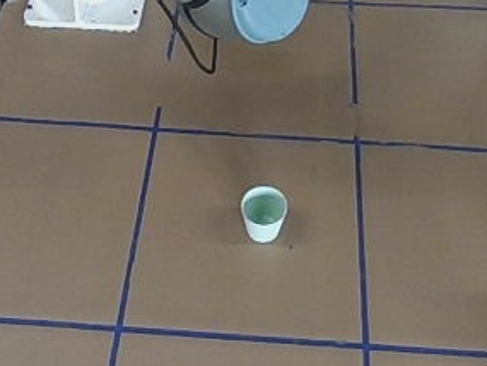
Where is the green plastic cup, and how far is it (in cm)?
(264, 207), 111.8 cm
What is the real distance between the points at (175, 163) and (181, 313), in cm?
30.1
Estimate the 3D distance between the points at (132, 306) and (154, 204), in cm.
19.7
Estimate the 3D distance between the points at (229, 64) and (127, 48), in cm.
22.9
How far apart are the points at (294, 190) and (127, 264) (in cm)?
33.2
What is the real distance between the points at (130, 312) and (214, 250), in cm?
17.4
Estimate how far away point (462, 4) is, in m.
1.47
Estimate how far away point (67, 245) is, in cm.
110.7
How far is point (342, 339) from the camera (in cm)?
101.1
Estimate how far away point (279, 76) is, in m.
1.34
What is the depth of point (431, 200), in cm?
116.2
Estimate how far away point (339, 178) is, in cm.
119.0
